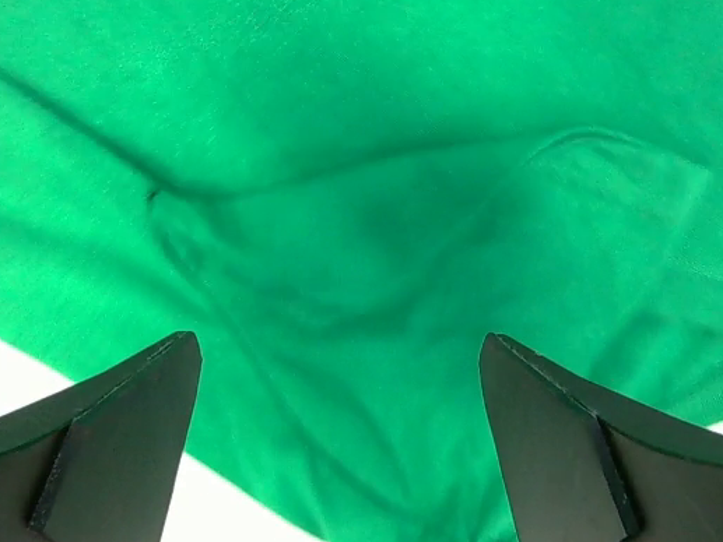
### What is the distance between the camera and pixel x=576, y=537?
roughly 9 cm

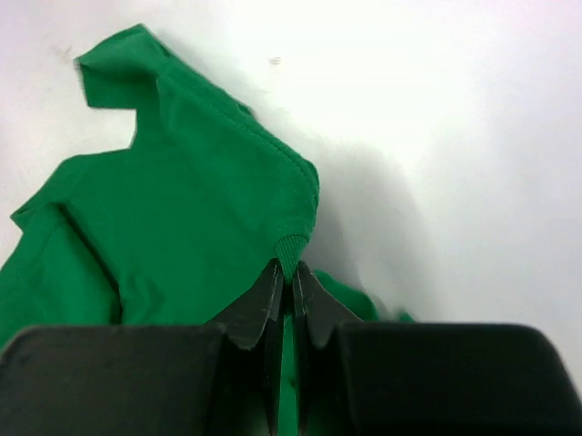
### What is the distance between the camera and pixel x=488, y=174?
roughly 25 cm

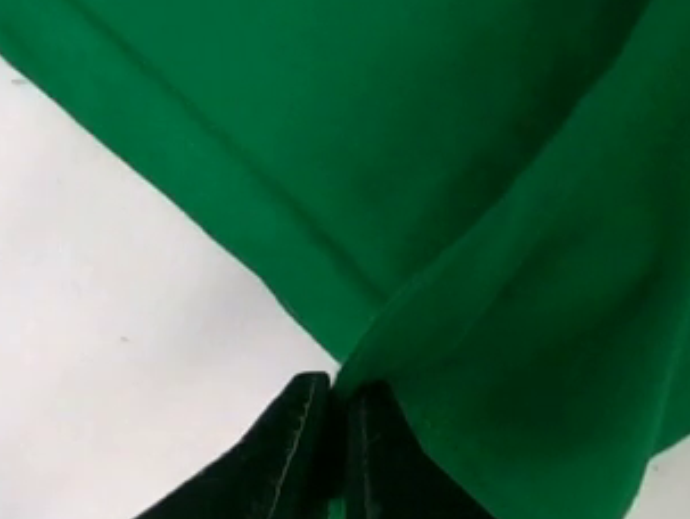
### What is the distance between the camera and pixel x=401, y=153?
roughly 17 cm

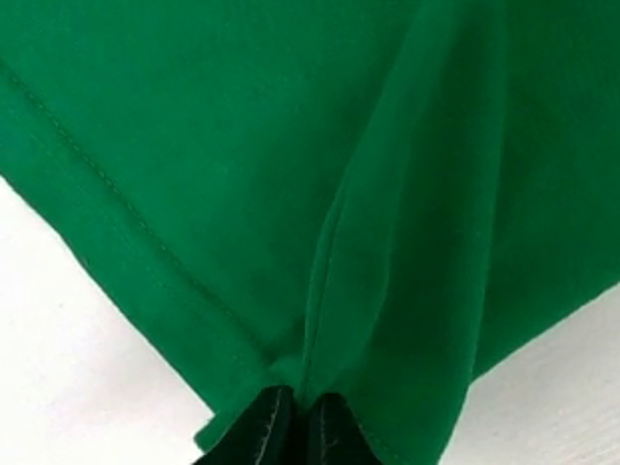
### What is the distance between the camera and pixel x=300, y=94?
roughly 16 cm

